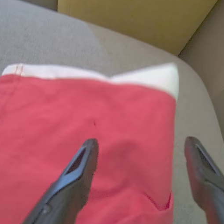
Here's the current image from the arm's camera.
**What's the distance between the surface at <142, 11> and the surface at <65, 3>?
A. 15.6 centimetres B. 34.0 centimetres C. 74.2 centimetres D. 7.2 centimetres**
A

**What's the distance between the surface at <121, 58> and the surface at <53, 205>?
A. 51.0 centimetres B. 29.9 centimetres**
B

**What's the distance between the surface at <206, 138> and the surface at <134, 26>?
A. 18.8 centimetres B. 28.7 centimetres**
B

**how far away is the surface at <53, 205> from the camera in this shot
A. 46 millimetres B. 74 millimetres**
B

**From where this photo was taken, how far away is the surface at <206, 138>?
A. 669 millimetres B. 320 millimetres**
B

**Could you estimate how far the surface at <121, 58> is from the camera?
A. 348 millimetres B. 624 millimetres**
A

